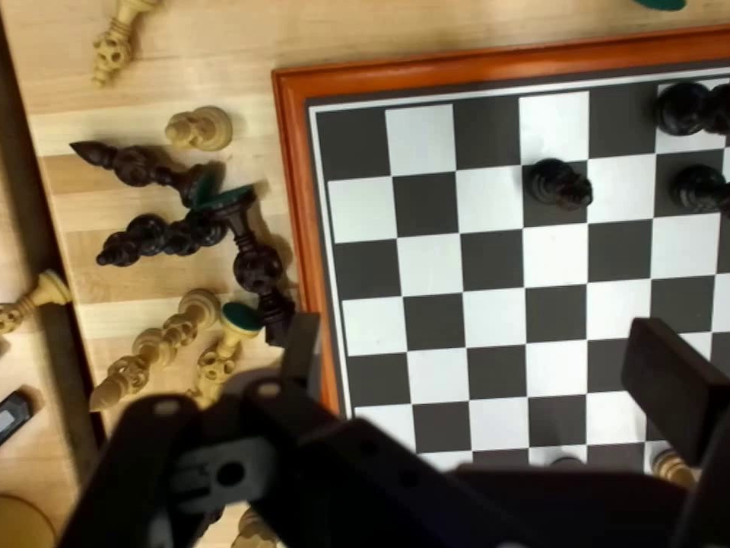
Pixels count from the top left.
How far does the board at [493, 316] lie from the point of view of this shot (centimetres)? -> Its depth is about 36 cm.
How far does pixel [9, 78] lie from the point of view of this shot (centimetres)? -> Its depth is about 38 cm.
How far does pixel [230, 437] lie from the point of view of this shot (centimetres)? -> Its depth is about 11 cm.
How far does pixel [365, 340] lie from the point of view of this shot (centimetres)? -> Its depth is about 37 cm.
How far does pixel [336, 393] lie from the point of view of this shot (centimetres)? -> Its depth is about 38 cm.
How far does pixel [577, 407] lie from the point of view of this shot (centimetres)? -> Its depth is about 38 cm.
